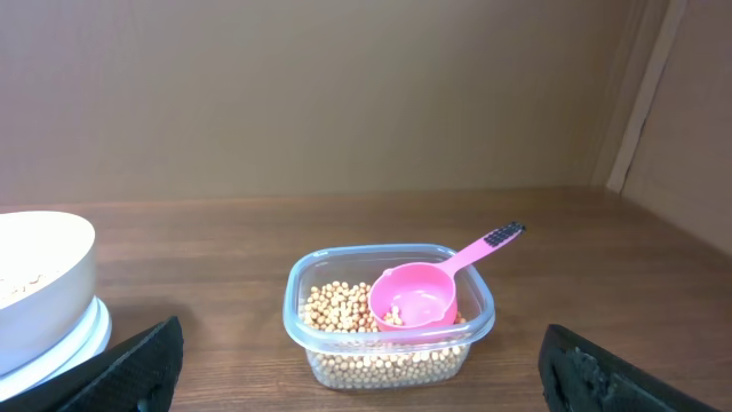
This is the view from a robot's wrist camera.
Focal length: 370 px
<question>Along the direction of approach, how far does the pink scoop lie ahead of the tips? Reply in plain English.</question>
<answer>20.3 cm ahead.</answer>
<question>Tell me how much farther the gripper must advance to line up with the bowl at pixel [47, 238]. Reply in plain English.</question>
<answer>That'd be 22.0 cm.</answer>
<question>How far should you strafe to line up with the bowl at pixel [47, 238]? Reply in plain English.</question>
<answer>Should be 29.0 cm left.</answer>
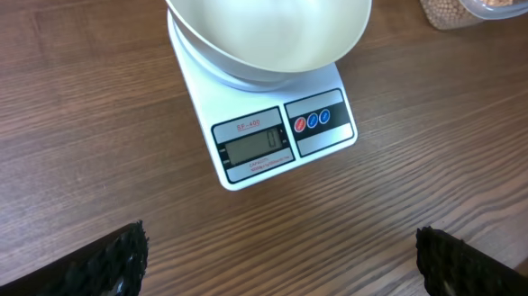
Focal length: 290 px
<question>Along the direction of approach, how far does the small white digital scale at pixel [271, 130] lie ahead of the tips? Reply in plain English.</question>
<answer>18.1 cm ahead.</answer>
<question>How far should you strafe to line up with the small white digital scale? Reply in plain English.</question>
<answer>Should be 1.6 cm left.</answer>
